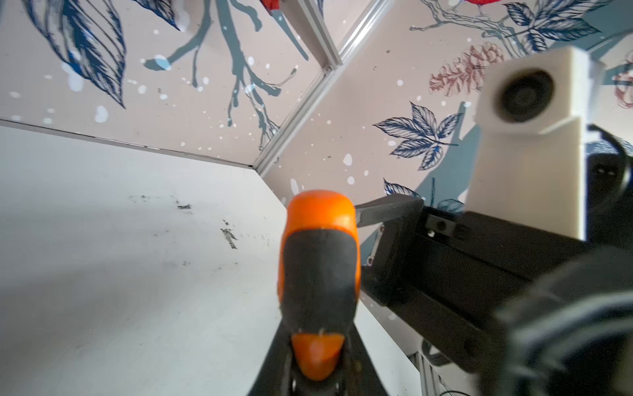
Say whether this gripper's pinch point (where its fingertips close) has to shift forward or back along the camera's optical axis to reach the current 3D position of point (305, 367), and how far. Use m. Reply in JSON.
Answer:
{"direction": "back", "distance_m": 0.031}

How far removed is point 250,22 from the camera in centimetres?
46.0

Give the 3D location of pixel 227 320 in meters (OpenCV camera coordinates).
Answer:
(-0.118, 0.160, 0.299)

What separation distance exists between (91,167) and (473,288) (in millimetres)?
459

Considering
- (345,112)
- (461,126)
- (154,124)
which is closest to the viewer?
(154,124)

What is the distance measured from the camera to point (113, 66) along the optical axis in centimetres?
35.4

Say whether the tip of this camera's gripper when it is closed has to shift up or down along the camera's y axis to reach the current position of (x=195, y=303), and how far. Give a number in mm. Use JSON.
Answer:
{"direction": "down", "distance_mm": 81}

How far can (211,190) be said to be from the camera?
0.490m

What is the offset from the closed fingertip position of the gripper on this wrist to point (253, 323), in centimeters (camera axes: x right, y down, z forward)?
(-8.9, 12.7, 23.0)

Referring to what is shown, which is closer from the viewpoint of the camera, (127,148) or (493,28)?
(127,148)

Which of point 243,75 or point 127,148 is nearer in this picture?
point 127,148

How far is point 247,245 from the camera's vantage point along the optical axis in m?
0.439

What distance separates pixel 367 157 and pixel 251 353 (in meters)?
0.537

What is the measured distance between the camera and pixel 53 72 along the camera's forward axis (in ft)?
1.021

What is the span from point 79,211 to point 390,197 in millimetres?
355

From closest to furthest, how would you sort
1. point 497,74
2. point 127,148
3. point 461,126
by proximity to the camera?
point 497,74
point 127,148
point 461,126

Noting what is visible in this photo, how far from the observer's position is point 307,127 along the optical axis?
75.0 centimetres

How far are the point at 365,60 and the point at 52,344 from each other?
78.6cm

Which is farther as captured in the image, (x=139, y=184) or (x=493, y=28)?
(x=493, y=28)

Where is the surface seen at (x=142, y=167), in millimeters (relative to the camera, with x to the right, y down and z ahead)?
(-303, -43, 391)

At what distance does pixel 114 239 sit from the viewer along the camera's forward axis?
0.272 metres

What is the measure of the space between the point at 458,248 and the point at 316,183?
0.618 metres

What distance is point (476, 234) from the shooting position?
4.61 inches

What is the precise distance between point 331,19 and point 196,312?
69.1 centimetres

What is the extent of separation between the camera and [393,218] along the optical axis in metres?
0.135

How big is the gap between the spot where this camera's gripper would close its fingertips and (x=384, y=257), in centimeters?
6.4

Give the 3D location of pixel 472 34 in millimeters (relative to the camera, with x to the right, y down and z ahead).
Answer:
(400, -377, 564)
